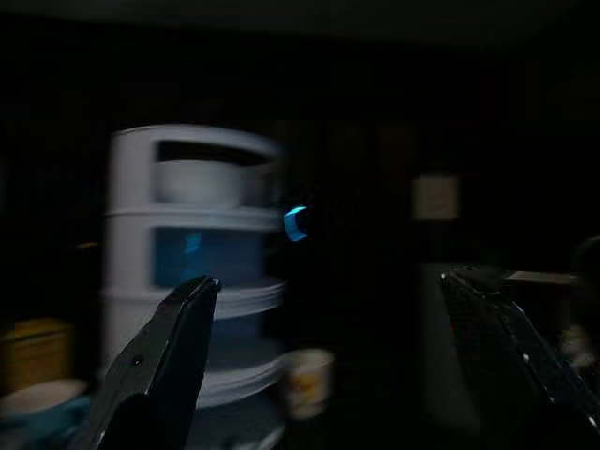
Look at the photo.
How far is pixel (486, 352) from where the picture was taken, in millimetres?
82 millimetres
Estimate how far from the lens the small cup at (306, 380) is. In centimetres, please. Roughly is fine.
57 centimetres
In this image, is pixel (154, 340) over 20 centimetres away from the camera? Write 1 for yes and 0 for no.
0
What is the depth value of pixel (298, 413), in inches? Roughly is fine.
22 inches
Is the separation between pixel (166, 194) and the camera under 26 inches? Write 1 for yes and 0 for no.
1
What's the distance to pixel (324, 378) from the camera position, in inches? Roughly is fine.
24 inches
